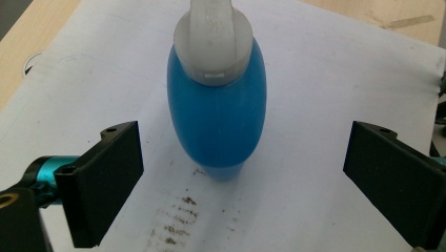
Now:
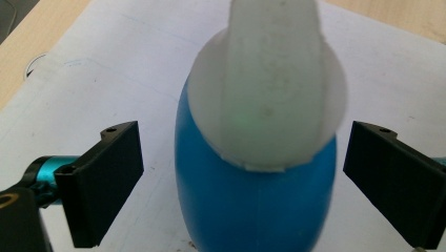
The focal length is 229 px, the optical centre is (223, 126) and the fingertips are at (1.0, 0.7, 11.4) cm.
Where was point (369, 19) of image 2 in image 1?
[321, 9]
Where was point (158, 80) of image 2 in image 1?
[146, 68]
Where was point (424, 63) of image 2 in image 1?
[365, 43]
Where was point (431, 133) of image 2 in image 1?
[372, 98]
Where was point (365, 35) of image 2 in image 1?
[318, 22]
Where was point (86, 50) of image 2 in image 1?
[80, 47]
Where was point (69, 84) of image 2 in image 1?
[67, 76]
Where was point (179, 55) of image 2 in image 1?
[162, 46]
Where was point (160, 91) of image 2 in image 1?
[148, 78]
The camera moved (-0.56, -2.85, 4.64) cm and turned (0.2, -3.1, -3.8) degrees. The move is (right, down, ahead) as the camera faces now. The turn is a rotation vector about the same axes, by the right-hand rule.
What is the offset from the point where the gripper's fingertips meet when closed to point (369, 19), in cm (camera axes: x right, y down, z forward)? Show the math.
Match in image 1: (321, 9)
Lens distortion: small
Corrected for the turn = (321, 9) rotated by (-0.2, 3.1, 3.8) degrees = (344, 14)
Parallax in x = 344 - 369 = -25 px
Pixels from centre = 344 - 223 = 121 px
Depth = (focal length · move right - pixels from centre · move ahead) / parallax = (229 · (-0.56) - 121 · 4.64) / (-25) = (-128.24 - 561.44) / (-25) = -689.68 / (-25) = 27.6 cm
Right of the camera ≈ 17.9 cm
Down from the camera ≈ -13.0 cm
From the fingertips = (right, down, depth) - fingertips = (17.9, -13.0, 27.6) - (1.0, 0.7, 11.4) = (16.9, -13.7, 16.2) cm
Between the fingers? no
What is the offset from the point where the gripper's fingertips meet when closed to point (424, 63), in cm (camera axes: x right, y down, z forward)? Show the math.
Match in image 1: (365, 43)
Lens distortion: small
Corrected for the turn = (365, 43) rotated by (-0.2, 3.1, 3.8) degrees = (388, 51)
Parallax in x = 388 - 424 = -36 px
Pixels from centre = 388 - 223 = 165 px
Depth = (focal length · move right - pixels from centre · move ahead) / parallax = (229 · (-0.56) - 165 · 4.64) / (-36) = (-128.24 - 765.6) / (-36) = -893.84 / (-36) = 24.8 cm
Right of the camera ≈ 22.0 cm
Down from the camera ≈ -6.9 cm
From the fingertips = (right, down, depth) - fingertips = (22.0, -6.9, 24.8) - (1.0, 0.7, 11.4) = (21.0, -7.6, 13.4) cm
Between the fingers? no
